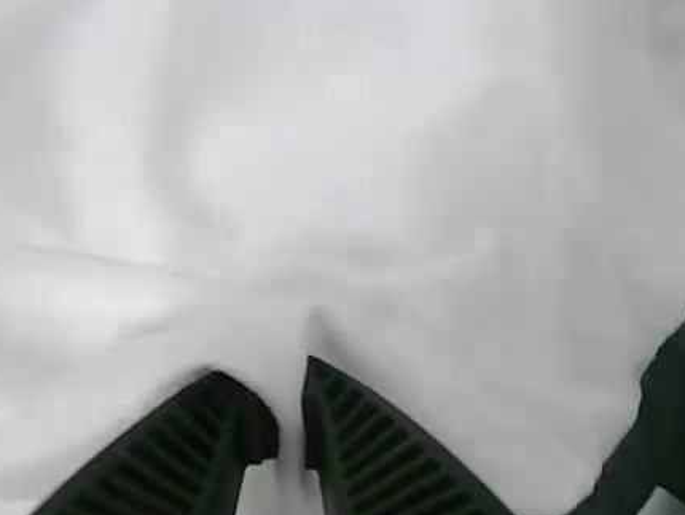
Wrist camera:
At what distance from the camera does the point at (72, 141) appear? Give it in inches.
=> 5.1
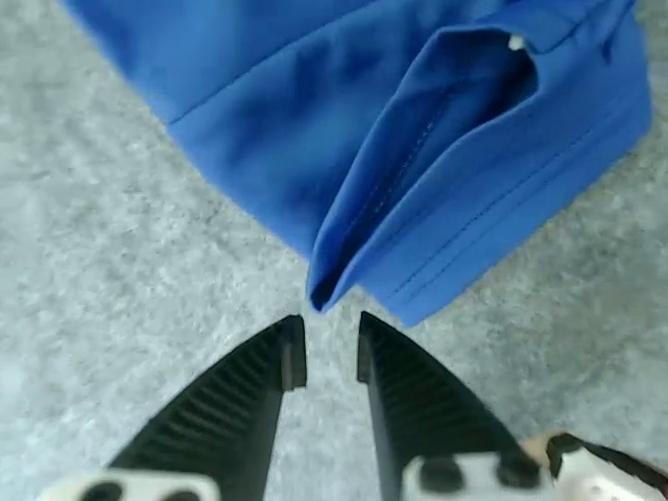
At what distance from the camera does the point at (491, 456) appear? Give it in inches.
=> 3.1
